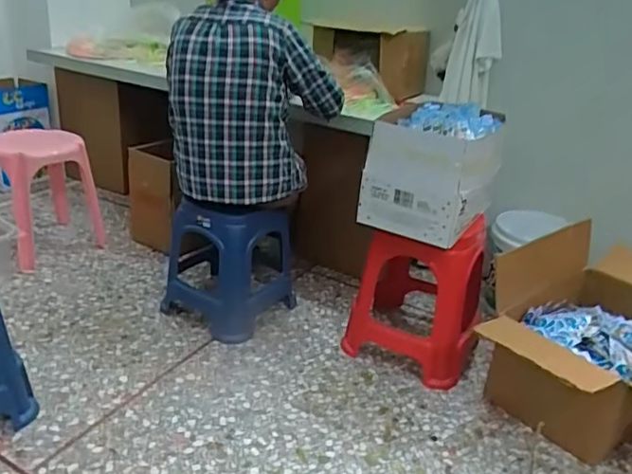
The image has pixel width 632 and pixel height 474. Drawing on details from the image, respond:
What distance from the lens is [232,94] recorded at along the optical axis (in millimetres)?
1505

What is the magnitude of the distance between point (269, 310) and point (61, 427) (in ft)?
2.524

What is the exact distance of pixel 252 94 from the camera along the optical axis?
1.509 meters

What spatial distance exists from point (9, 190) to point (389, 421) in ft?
6.723

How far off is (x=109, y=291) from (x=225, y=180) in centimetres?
68.2

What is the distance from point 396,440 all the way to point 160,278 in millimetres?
1082

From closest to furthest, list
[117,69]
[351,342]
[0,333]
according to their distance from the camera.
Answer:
[0,333] < [351,342] < [117,69]

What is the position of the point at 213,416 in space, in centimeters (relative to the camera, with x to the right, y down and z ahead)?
(-27.0, 47.4, 150.2)

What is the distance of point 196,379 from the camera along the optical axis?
1629 mm

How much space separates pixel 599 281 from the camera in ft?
6.037

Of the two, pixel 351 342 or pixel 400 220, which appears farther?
pixel 351 342

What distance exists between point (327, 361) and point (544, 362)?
67.9 centimetres

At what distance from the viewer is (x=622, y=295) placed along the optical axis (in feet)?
5.926

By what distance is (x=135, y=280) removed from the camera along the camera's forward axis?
2076 millimetres

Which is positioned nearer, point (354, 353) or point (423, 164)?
point (423, 164)

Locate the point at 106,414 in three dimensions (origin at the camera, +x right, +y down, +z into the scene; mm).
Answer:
(-540, 458, 1467)

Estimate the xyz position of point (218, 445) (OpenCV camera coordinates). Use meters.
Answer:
(-0.243, 0.517, 1.414)

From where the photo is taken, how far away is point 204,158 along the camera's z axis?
1629 mm

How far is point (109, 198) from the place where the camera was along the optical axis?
2.778m

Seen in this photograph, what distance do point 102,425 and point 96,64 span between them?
1.612 m

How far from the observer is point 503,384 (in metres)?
1.640

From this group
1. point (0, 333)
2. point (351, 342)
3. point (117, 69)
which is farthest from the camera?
point (117, 69)

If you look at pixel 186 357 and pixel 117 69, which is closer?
pixel 186 357
